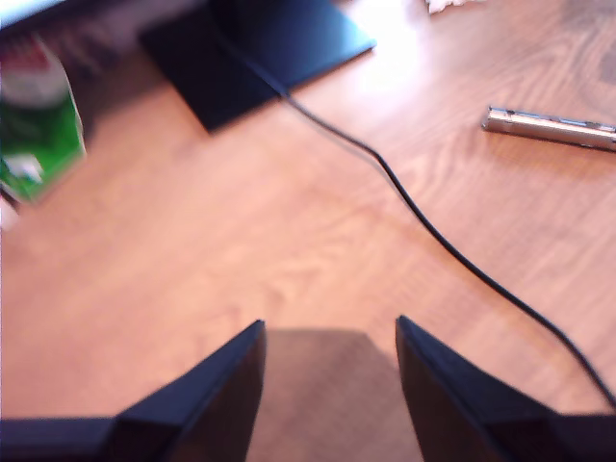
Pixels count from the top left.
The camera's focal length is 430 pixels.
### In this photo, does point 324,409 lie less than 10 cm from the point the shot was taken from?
Nope

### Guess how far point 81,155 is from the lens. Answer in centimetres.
38.5

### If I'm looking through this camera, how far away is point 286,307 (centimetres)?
28.0

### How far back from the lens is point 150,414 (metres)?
0.080

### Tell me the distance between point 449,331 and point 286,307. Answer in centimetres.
10.1

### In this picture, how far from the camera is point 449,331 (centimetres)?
25.3

